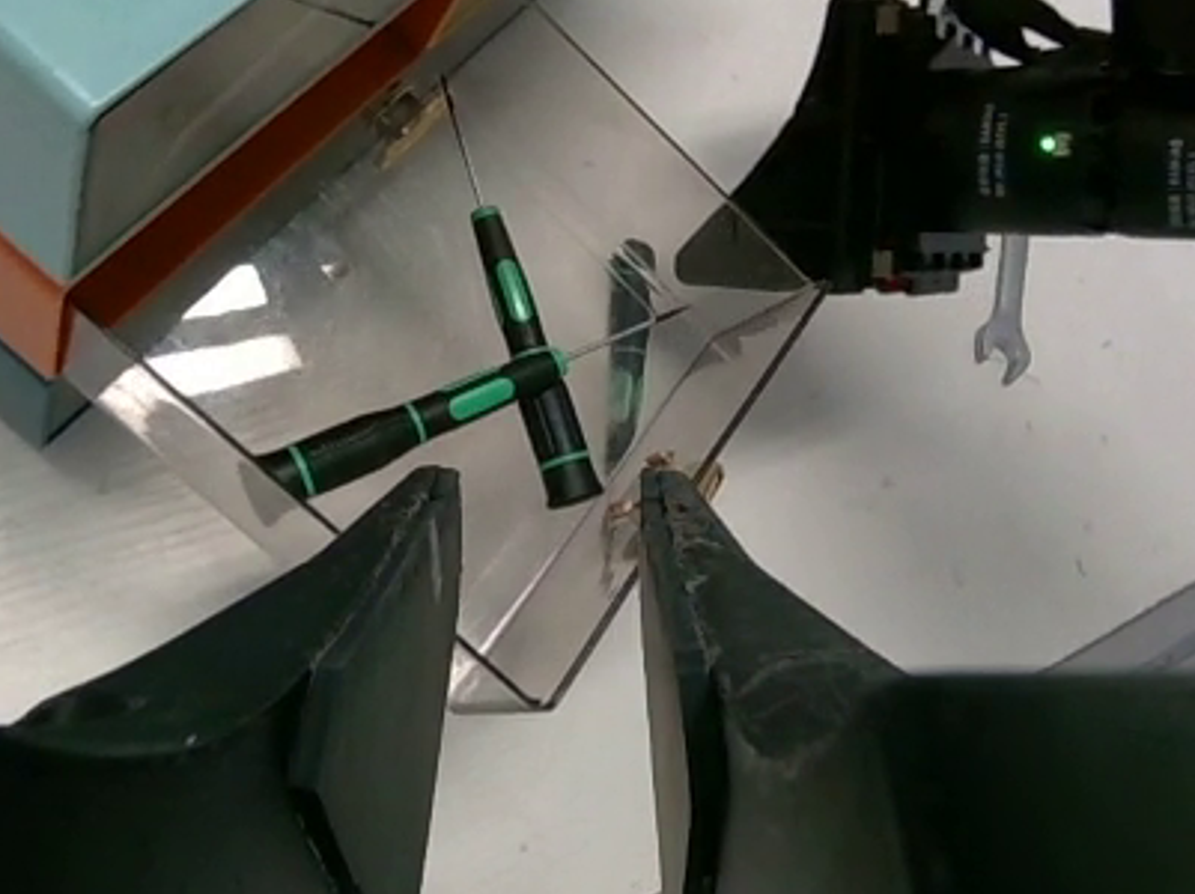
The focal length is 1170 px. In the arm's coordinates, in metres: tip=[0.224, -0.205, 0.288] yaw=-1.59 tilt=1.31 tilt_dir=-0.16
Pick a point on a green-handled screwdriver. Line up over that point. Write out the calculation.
Green-handled screwdriver: at (555, 427)
Where the gripper would land: (187, 700)
Offset right in the picture: about 0.083 m
Offset up in the picture: about 0.076 m
Picture right, in the arm's axes = (cos(yaw), sin(yaw)) = (cos(-1.59), sin(-1.59)) = (-0.019, -1.000)
Picture up, in the arm's axes = (-sin(yaw), cos(yaw)) = (1.000, -0.019)
Move = offset right * picture right + offset up * picture up = 0.083 * (-0.019, -1.000) + 0.076 * (1.000, -0.019) = (0.074, -0.084) m
Goal = tip + move = (0.224, -0.205) + (0.074, -0.084) = (0.298, -0.289) m
Distance to move = sqrt(0.074^2 + (-0.084)^2) = 0.112 m
Lined up already (within 0.02 m)? 0.112 >= 0.02, so no
